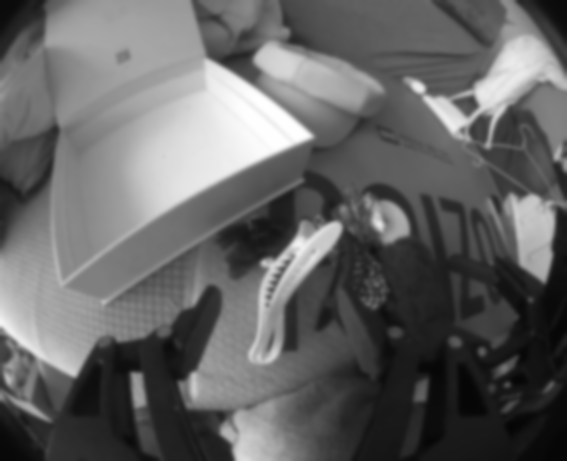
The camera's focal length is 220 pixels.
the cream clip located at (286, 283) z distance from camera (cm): 15
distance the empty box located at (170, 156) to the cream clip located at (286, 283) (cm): 18
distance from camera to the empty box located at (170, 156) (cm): 21
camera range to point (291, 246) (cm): 16
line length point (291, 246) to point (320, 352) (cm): 9
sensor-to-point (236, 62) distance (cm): 33
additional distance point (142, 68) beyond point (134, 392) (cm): 7
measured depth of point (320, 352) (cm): 15
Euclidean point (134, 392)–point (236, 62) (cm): 51
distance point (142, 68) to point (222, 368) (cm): 34
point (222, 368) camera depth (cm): 14
